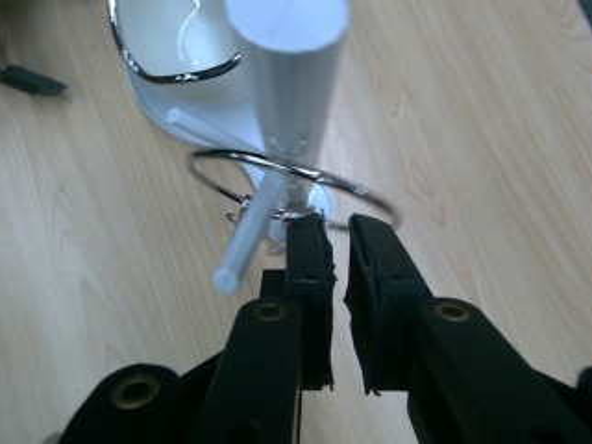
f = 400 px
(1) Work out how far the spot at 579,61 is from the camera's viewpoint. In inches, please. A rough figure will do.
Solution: 13
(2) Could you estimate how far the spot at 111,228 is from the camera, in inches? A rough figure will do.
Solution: 13
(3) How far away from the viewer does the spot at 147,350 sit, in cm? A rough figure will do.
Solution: 31
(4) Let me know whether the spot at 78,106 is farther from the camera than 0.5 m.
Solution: No
